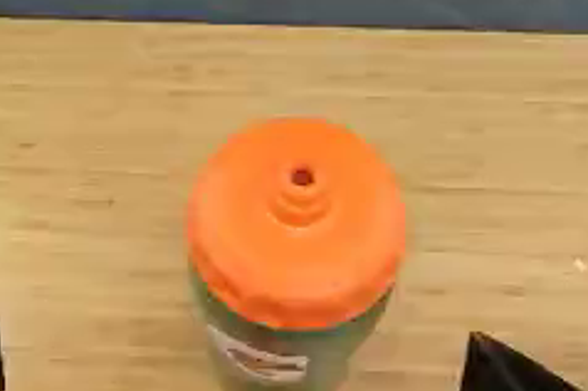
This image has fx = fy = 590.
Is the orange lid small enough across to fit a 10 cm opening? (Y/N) Y
